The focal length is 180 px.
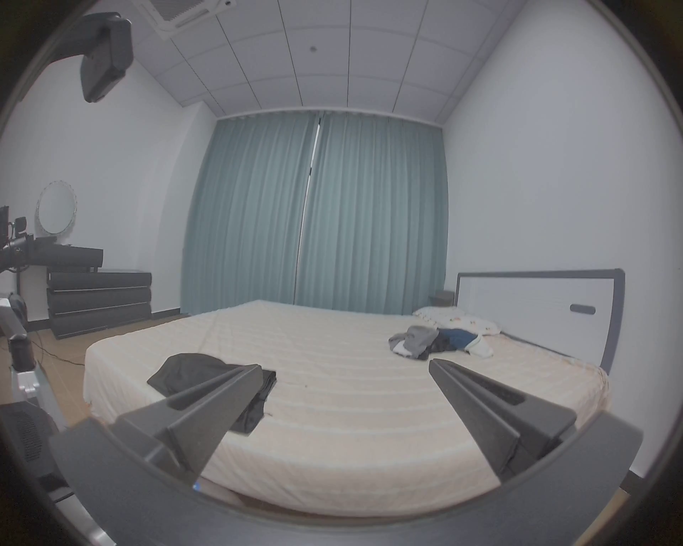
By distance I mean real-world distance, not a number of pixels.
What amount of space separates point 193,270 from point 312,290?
1.613 m

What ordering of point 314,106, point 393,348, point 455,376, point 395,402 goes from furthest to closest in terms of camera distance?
point 314,106 > point 393,348 > point 395,402 > point 455,376

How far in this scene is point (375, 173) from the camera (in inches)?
78.25

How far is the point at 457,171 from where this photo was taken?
1.737 meters

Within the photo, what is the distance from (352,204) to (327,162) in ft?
2.038

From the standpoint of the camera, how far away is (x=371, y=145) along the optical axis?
6.532 feet

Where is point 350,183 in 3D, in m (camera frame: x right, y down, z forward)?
(0.107, -1.033, 1.986)

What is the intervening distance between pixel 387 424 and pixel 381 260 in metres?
1.743

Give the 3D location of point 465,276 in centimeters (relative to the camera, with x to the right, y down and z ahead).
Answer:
(119.9, 3.2, 158.3)

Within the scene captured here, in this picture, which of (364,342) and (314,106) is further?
(314,106)

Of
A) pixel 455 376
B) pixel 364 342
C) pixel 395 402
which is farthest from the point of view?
pixel 364 342

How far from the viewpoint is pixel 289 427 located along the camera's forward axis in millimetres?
310

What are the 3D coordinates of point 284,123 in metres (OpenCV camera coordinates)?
(-0.762, -2.008, 1.989)

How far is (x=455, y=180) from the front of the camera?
1.799 m

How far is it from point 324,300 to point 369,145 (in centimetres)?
194.5

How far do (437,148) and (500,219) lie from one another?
1.501 m

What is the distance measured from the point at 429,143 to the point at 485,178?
1.123m

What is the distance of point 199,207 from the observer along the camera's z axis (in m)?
1.998

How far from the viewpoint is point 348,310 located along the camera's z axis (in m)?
1.968

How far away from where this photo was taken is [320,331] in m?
0.997

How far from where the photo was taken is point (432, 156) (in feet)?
6.516

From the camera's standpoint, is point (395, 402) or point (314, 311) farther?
point (314, 311)

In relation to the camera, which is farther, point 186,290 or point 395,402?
point 186,290
